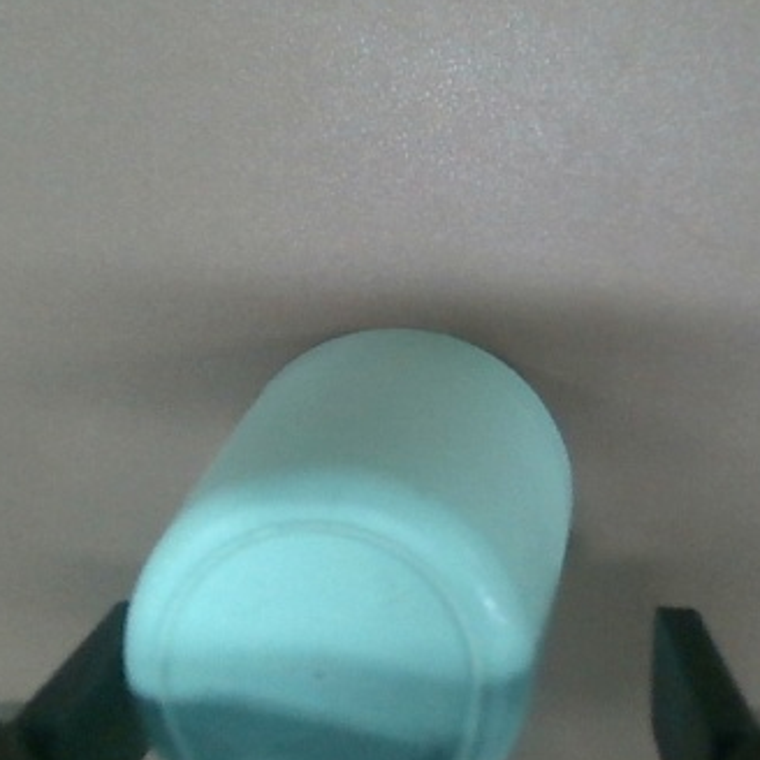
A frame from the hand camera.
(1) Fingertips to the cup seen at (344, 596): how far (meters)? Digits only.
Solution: 0.058
